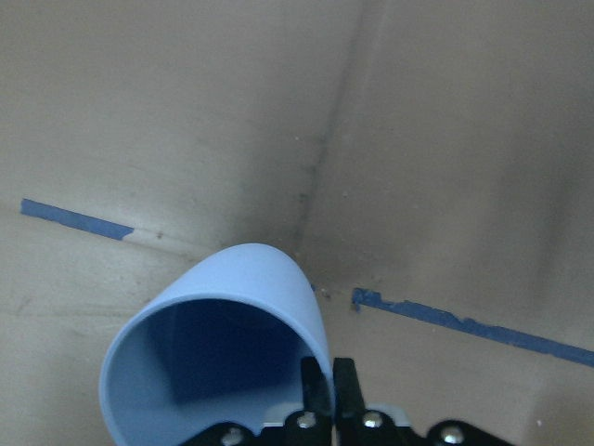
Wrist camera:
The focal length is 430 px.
(1) Point <492, 226> — depth? No need to be exact.
Solution: 276 millimeters.
(2) Depth of point <40, 30> from the viewer? No need to be exact.
Solution: 268 millimeters.
(3) How much larger is the depth of point <228, 410> than that of point <213, 281>? No need to be exact.
Solution: 27 millimeters.
(4) Seen from the camera, which is farther off, point <269, 415> or point <450, 121>?
Solution: Point <450, 121>.
(5) If I'm looking through this camera, how far away is point <566, 279>? No need to be exact.
Solution: 279 millimeters.
